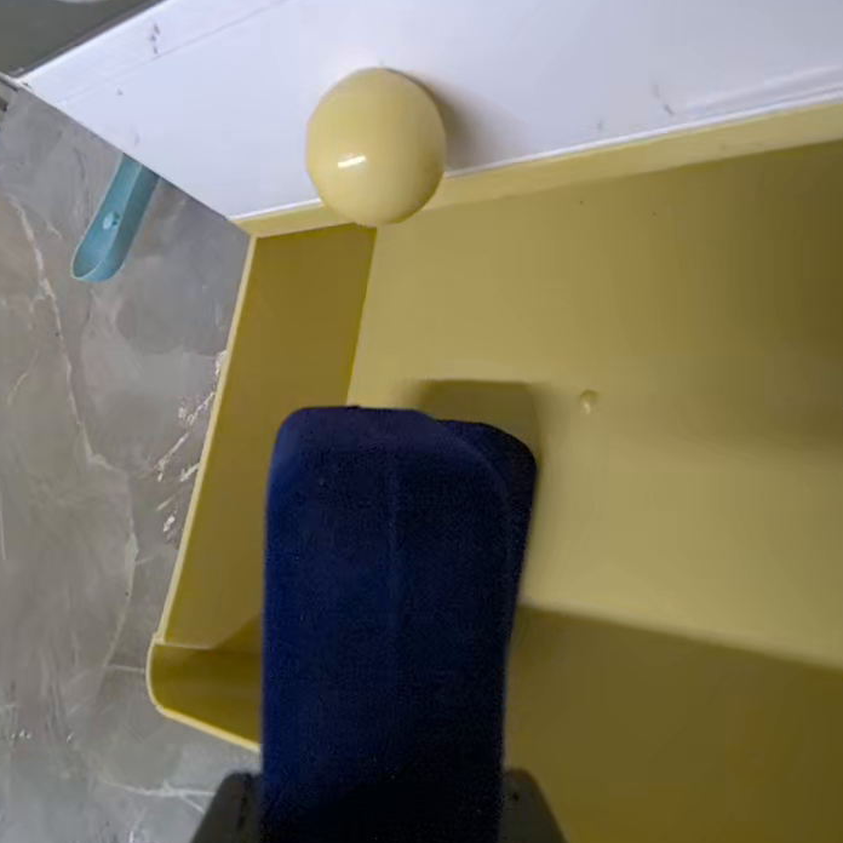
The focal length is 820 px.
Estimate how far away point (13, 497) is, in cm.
43.3
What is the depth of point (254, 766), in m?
0.27
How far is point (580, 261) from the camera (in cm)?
24.7
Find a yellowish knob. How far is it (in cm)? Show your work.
Pixel: (374, 131)
Opposite edges: (307, 147), (445, 147)
Apparent size = 445 - 307 = 138 px
True size ≈ 2.7 cm
Distance = focal length * true size / apparent size = 820 * 2.7 / 138 = 16.0 cm
